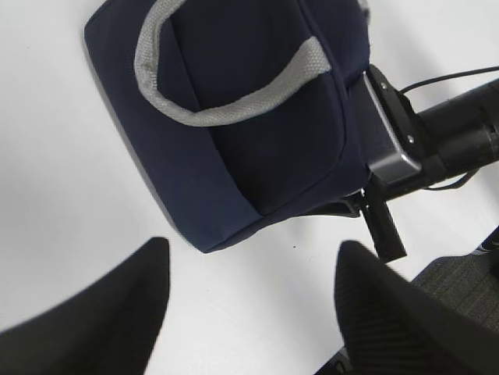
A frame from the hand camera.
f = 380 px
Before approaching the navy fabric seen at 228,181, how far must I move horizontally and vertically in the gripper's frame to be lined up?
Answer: 1.9 cm to the left / 3.0 cm down
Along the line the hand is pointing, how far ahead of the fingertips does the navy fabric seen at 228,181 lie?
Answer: ~15.2 cm
